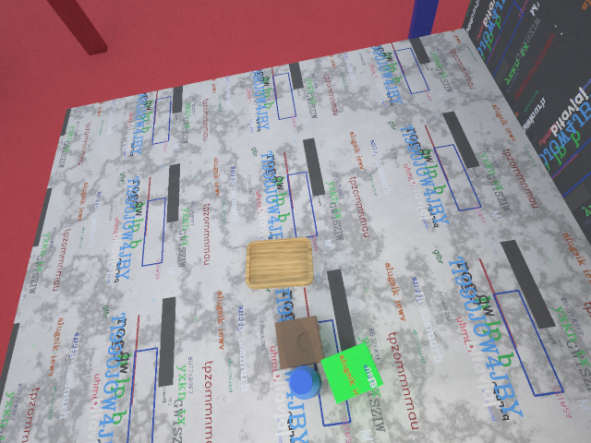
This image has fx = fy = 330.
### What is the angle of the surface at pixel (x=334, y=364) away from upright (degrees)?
Approx. 90 degrees

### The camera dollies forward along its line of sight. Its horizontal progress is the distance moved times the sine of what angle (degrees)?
Approx. 27 degrees

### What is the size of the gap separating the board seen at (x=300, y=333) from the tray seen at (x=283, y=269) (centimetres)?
Approx. 6 centimetres

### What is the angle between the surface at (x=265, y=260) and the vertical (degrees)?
Approx. 90 degrees

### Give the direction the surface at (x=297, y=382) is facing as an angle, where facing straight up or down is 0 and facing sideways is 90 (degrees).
Approx. 0 degrees

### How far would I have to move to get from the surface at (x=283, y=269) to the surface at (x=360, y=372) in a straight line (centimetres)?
Approx. 26 centimetres

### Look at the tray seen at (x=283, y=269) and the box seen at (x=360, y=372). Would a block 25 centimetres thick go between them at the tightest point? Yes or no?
No

